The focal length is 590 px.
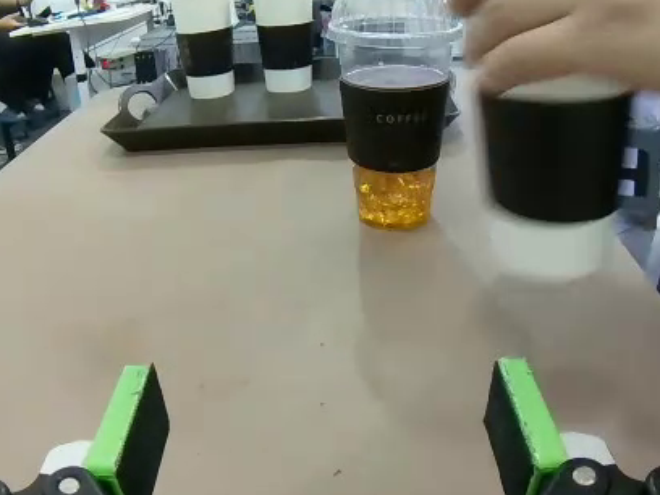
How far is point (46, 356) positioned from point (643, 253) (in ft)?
6.89

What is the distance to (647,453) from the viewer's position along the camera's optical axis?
0.23 m

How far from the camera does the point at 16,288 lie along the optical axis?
0.38 m

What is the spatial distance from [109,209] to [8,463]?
0.927 feet

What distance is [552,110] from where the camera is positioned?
204mm

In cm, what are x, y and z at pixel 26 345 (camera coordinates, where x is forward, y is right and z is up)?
(32.6, -18.7, -6.3)

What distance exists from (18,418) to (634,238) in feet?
7.32

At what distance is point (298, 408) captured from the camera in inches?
11.03

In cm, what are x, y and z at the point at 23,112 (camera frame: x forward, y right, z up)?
(286.5, -169.3, 72.1)

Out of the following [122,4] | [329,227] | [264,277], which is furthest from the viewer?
[122,4]

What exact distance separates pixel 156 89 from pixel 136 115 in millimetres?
97

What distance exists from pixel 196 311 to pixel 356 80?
0.592ft

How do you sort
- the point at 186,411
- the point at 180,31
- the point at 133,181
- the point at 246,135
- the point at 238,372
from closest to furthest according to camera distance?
the point at 186,411
the point at 238,372
the point at 133,181
the point at 246,135
the point at 180,31

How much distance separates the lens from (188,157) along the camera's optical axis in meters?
0.59

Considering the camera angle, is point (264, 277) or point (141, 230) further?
point (141, 230)

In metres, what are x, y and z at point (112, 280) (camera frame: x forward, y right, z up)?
(0.388, -0.151, -0.024)

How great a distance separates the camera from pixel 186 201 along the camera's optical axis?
49.6 centimetres

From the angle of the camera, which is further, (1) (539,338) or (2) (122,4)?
(2) (122,4)

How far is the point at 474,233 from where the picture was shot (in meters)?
0.42

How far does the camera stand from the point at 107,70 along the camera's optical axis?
113.53 inches

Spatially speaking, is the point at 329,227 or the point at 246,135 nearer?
the point at 329,227

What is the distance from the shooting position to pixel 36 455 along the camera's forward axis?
25.0cm

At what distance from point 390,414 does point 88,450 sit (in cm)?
18.9
